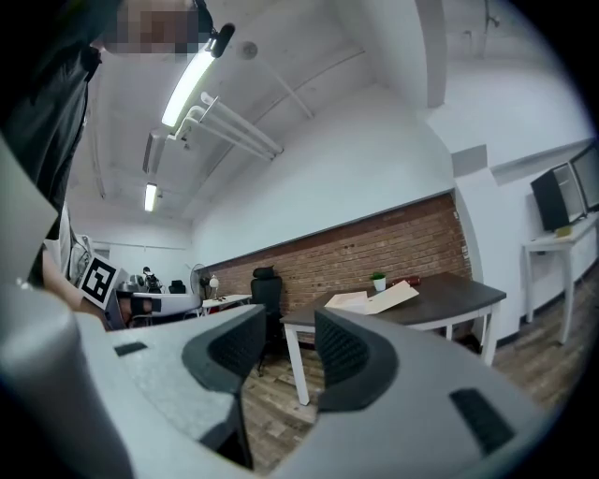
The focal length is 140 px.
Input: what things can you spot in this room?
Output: i can see a dark-topped desk, a black office chair, a small potted plant, some ceiling lights and a person at the left.
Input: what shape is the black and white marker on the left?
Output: it's square.
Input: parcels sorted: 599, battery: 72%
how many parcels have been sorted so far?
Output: 599 parcels have been sorted so far.
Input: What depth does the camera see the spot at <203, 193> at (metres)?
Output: 2.99
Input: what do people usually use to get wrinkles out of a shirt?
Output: a clothes iron
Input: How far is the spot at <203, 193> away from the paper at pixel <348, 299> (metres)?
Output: 3.62
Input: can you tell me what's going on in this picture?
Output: it's a wide fisheye view past two gripper jaws into an office-like room with desks, a brick wall section and a person standing close by on the left.
